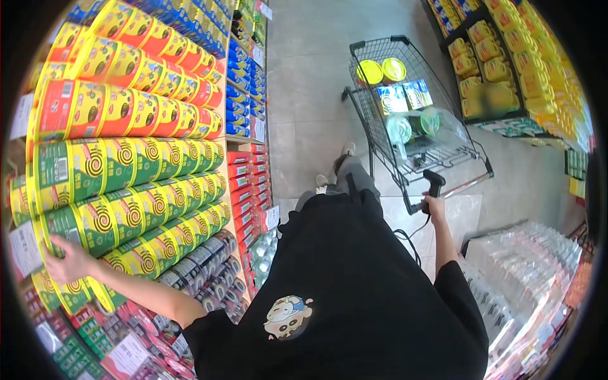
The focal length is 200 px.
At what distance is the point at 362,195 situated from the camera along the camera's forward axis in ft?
1.901

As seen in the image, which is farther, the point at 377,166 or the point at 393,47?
the point at 377,166

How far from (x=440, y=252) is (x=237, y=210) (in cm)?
88.3

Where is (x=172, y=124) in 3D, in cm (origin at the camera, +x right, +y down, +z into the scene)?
(-41.7, -23.7, 50.2)

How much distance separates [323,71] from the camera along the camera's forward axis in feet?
4.435

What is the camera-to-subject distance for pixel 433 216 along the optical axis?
530mm

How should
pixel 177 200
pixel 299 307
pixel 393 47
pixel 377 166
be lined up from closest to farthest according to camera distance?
pixel 299 307 → pixel 177 200 → pixel 393 47 → pixel 377 166

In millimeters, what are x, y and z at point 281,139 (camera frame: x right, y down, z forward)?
(-164, -489, 1599)

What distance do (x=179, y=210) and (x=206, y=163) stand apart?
240mm

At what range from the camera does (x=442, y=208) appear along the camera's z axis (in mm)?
518

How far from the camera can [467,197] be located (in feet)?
4.587

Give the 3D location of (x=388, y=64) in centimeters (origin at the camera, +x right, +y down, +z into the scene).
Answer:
(48.1, -72.8, 81.1)

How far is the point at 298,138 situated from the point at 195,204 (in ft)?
3.626

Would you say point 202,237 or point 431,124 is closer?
point 202,237

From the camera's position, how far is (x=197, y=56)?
1.792 feet

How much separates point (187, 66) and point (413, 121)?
111.5 cm

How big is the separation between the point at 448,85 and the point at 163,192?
7.172 ft

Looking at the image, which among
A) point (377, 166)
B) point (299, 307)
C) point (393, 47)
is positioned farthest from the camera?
point (377, 166)

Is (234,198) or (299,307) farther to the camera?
(234,198)

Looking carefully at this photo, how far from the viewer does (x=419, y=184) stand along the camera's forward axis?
2.091ft

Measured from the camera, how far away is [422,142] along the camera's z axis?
0.813 metres

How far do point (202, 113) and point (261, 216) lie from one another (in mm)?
788

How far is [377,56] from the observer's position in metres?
0.824
